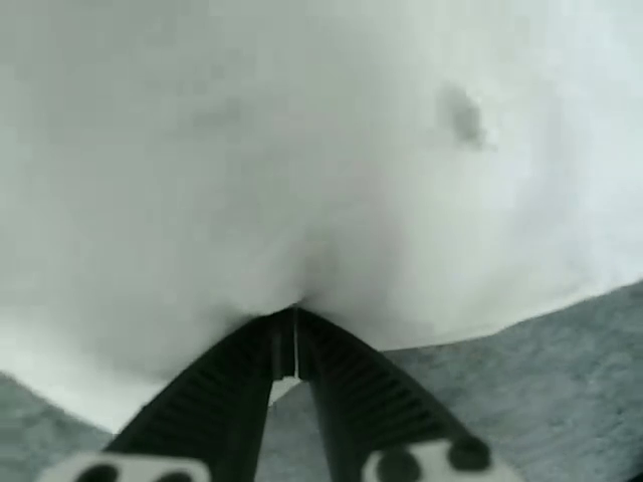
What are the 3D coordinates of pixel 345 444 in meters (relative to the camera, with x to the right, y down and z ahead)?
(0.006, 0.046, 0.103)

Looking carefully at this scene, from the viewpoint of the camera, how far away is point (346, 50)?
3.77 inches

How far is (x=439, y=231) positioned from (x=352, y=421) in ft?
0.210

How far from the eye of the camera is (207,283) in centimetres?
14.5

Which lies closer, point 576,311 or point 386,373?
point 386,373

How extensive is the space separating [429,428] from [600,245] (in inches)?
2.84

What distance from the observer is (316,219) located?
137 millimetres

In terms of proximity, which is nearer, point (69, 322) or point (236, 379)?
point (236, 379)

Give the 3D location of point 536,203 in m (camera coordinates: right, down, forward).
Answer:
(0.057, -0.010, 0.119)

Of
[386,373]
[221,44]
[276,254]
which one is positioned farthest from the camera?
[276,254]

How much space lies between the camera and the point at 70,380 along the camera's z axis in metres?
0.143

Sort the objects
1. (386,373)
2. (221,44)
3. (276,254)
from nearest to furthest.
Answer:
(221,44) → (386,373) → (276,254)

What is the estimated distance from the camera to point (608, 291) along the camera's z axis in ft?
0.455

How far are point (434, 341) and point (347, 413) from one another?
2.26 inches

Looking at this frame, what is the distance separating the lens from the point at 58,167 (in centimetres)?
10.3

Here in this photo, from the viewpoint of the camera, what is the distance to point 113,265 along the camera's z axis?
0.138 metres

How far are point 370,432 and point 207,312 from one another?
71 millimetres

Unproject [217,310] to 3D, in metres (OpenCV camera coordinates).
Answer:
(-0.034, 0.023, 0.152)

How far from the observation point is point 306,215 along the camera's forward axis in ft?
0.445

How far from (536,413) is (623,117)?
0.117m

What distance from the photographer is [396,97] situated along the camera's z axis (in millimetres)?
103

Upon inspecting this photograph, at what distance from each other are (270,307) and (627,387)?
0.448ft

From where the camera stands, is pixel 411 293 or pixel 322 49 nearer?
pixel 322 49
